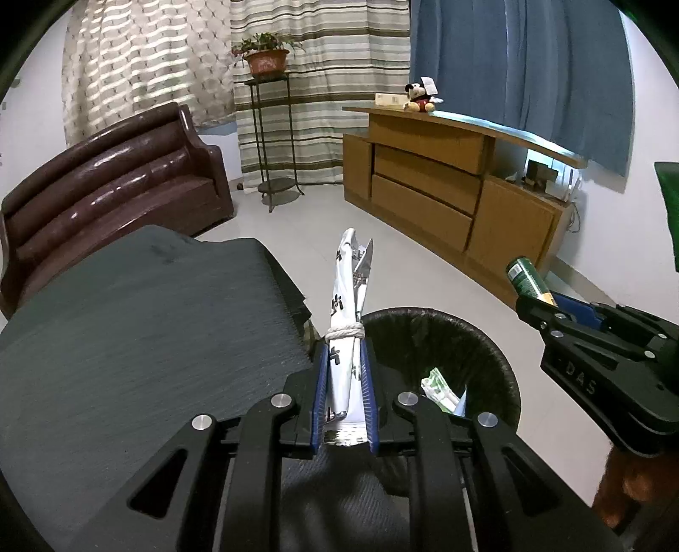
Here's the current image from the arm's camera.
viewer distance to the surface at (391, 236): 139.8 centimetres
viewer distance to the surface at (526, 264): 16.4 centimetres
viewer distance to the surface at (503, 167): 83.7 centimetres
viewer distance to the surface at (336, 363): 11.0 centimetres
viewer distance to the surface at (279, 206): 174.2 centimetres
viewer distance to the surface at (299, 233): 146.1 centimetres
